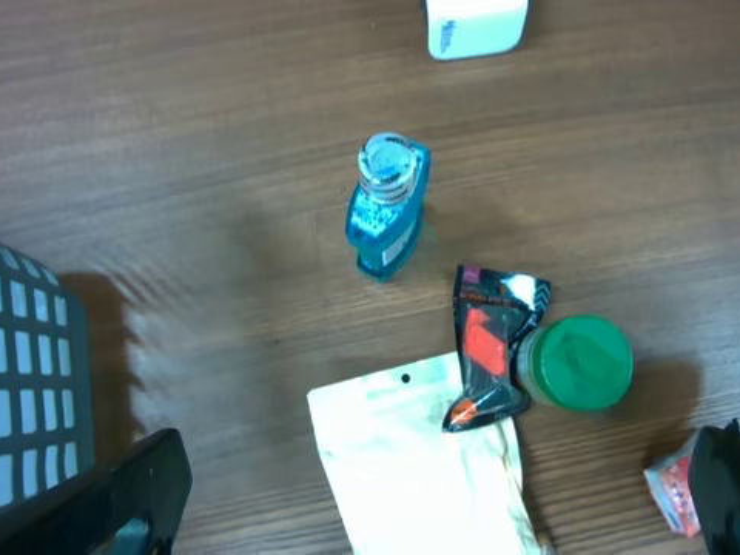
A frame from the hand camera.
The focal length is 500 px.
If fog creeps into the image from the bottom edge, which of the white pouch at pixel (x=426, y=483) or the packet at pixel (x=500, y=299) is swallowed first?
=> The white pouch
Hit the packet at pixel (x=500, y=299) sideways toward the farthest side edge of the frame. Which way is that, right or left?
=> Left
